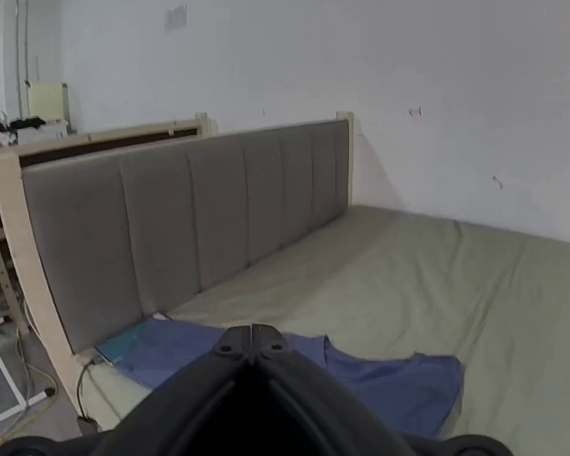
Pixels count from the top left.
**Measure the straight-line distance from pixel (411, 98) to pixel (407, 27).
A) 15.1 cm
B) 27.0 cm
C) 48.0 cm
D) 85.5 cm**
B) 27.0 cm

**Distance of pixel (146, 60) from the lens?
A) 191.8 cm
B) 99.3 cm
C) 370.6 cm**
A) 191.8 cm

**How far into the scene is pixel (493, 247), counting from the camera?
A) 189.3 cm
B) 398.2 cm
C) 90.0 cm
D) 42.8 cm**
C) 90.0 cm

**From the camera, how far is pixel (410, 19)?
A) 173.1 cm
B) 99.2 cm
C) 56.8 cm
D) 302.2 cm**
B) 99.2 cm

